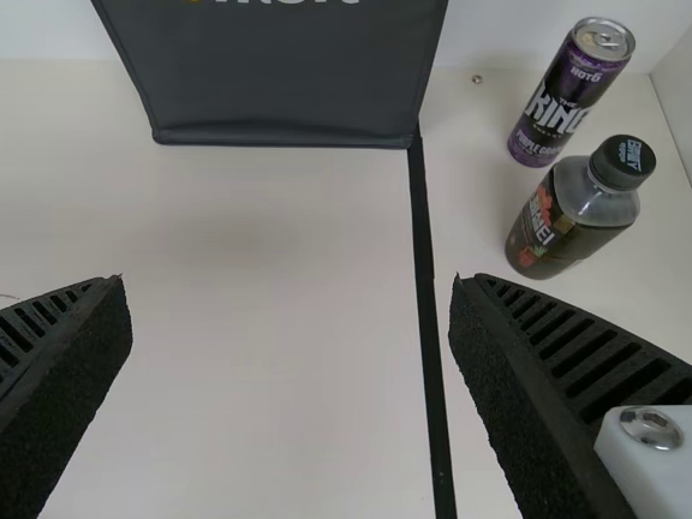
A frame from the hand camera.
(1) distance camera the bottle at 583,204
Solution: 364 millimetres
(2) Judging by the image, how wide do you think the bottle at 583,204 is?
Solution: 75 millimetres
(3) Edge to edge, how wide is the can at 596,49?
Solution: 54 millimetres
